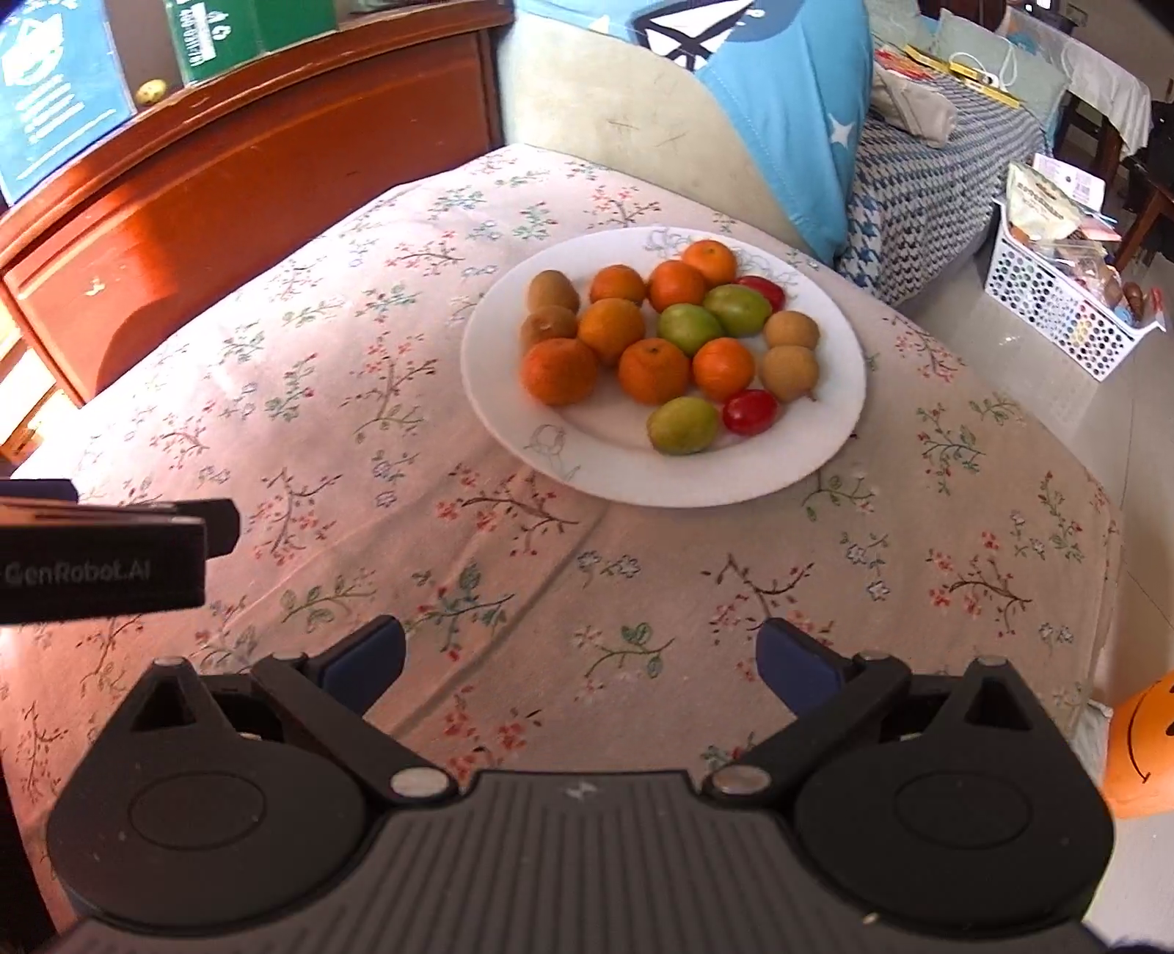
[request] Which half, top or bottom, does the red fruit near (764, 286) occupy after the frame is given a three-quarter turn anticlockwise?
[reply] bottom
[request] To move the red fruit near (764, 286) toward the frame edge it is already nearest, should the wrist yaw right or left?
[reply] left
